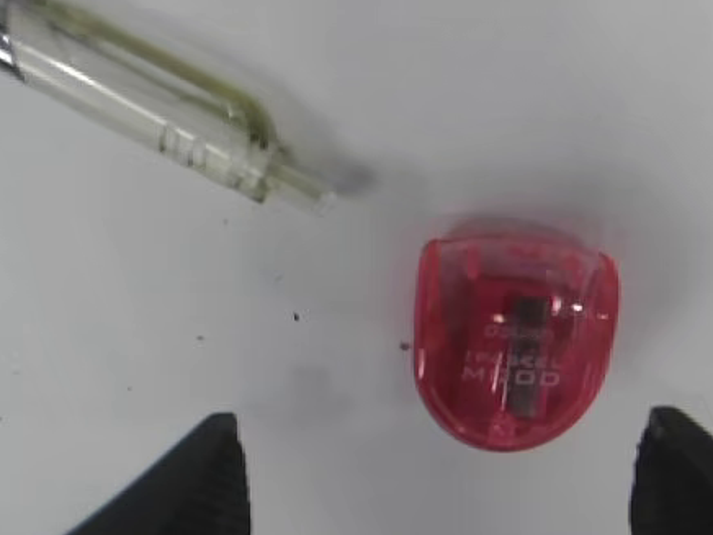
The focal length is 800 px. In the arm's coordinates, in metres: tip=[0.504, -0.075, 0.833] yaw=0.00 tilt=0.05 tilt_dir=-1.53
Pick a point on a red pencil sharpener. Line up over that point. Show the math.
Red pencil sharpener: pixel (517, 331)
Spot straight below the gripper: (434, 343)
Gap right in the image ≈ 0.015 m
Gap up in the image ≈ 0.002 m
Image right, in the arm's axes = (cos(yaw), sin(yaw)) = (cos(0.00), sin(0.00)) = (1.000, 0.000)
Image up, in the arm's axes = (-sin(yaw), cos(yaw)) = (0.000, 1.000)
Move = gap right · image right + gap up · image up = 0.015 · (1.000, 0.000) + 0.002 · (0.000, 1.000) = (0.015, 0.002) m
Target = tip + move = (0.504, -0.075) + (0.015, 0.002) = (0.519, -0.073) m
Distance to move = √(0.015² + 0.002²) = 0.015 m
Lined up before moving (within 0.02 m)? 0.015 < 0.02, so yes
